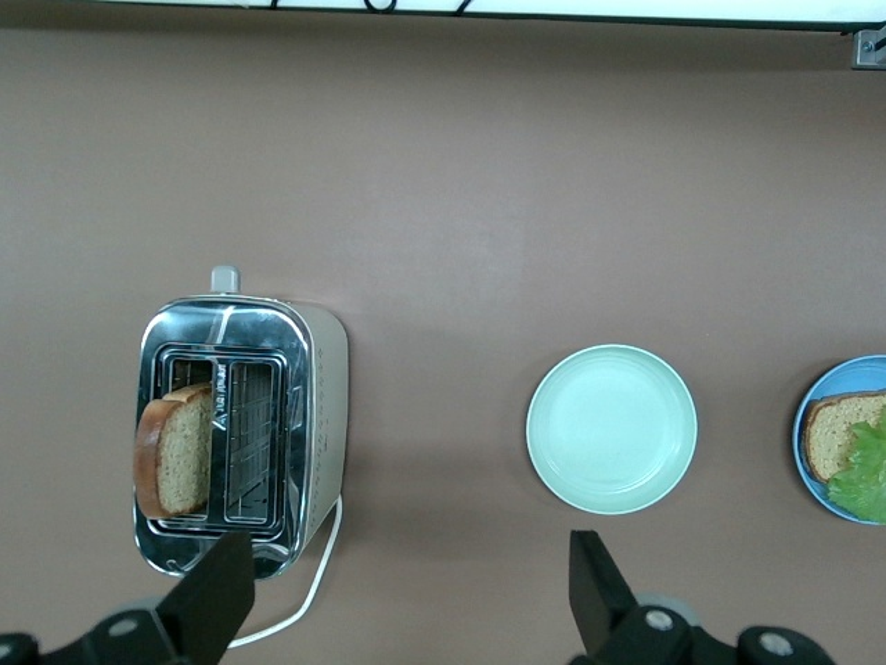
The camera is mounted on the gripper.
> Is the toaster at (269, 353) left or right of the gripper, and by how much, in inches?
Roughly 5.6 inches to the left.
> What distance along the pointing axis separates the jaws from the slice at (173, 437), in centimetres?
Roughly 26.6 centimetres.
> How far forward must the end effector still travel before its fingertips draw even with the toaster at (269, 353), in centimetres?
Close to 29.8 centimetres.
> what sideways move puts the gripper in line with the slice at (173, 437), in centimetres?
About 21.2 centimetres to the left, I think.
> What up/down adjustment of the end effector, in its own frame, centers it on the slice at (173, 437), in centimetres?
You'd move 4.1 centimetres down.
